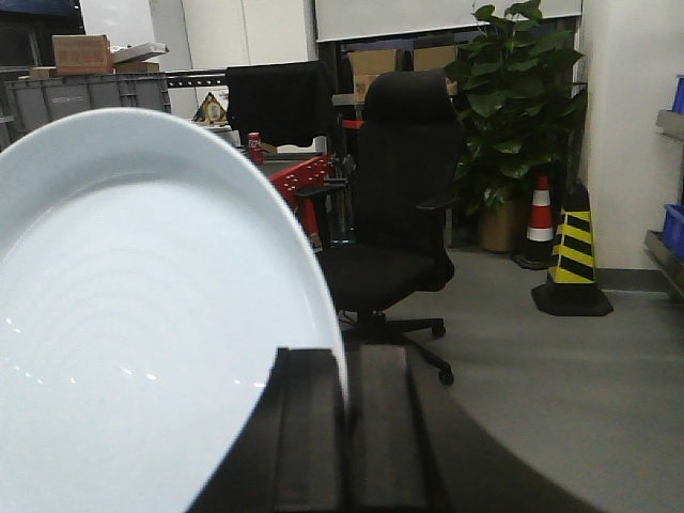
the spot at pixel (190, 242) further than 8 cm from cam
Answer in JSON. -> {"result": true}
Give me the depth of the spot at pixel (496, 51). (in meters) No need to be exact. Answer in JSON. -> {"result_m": 2.71}
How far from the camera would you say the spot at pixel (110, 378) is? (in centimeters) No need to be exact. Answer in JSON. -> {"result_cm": 17}
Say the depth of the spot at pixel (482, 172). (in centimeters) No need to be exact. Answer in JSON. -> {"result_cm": 288}
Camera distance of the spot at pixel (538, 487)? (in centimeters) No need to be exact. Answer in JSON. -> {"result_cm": 7}
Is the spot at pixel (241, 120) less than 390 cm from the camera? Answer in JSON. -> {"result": true}
